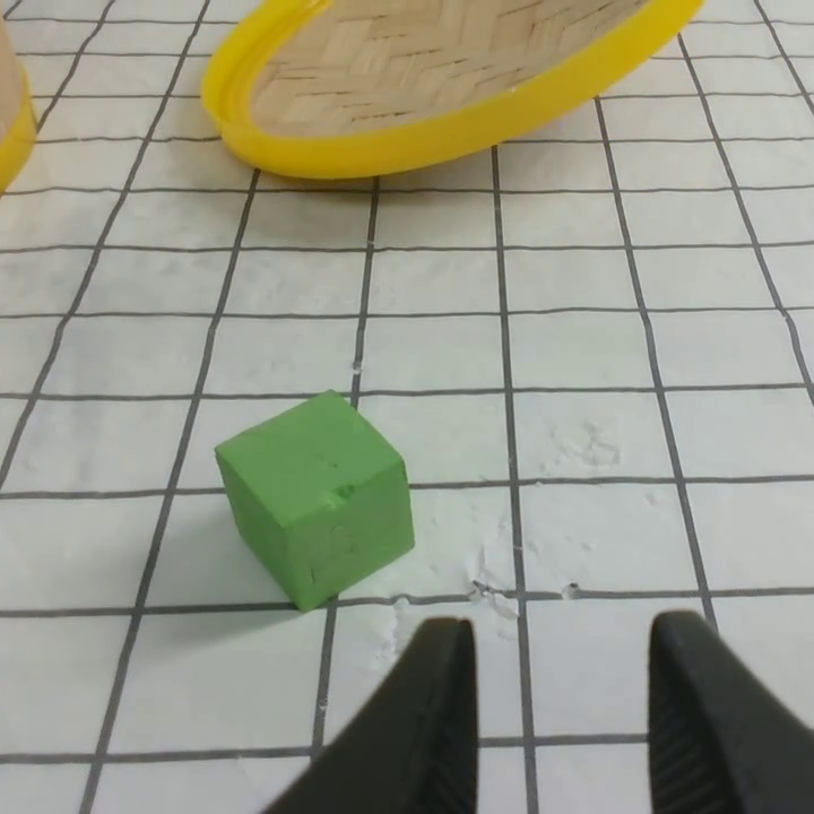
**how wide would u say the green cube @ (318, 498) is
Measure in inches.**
1.8 inches

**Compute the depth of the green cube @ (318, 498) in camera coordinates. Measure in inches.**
9.5 inches

